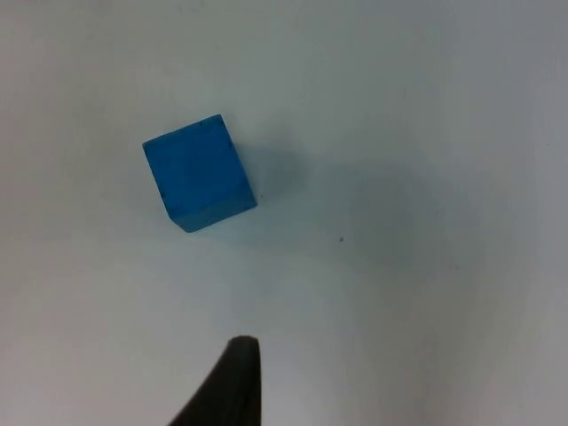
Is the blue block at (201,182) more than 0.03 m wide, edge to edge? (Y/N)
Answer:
Y.
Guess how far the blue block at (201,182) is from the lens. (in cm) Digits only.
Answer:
30.8
